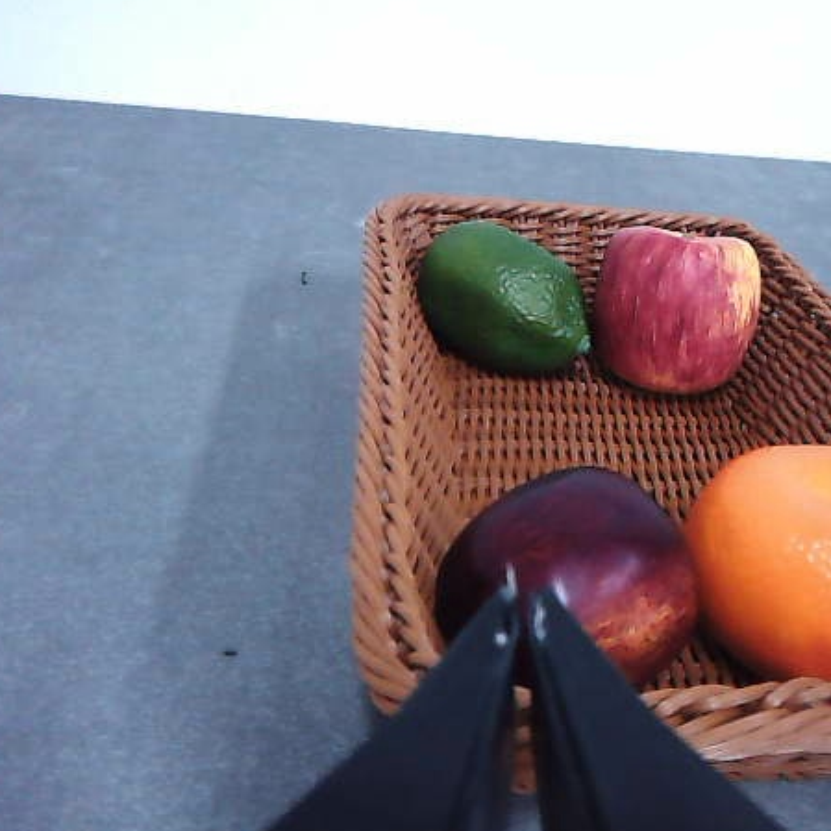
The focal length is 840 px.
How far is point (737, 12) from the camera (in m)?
0.668
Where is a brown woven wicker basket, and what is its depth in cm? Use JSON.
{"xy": [452, 434], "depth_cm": 33.2}
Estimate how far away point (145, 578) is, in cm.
26.9
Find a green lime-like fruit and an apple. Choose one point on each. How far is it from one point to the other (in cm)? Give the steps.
Green lime-like fruit: at (500, 302), depth ≈ 34.6 cm
Apple: at (678, 298), depth ≈ 33.5 cm
Difference across the image ≈ 7.1 cm
Depth difference = 34.6 - 33.5 = 1.1 cm
Straight-line distance = sqrt(difference across the image^2 + depth difference^2) = sqrt(7.1^2 + 1.1^2) = 7.2 cm
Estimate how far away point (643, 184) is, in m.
0.653
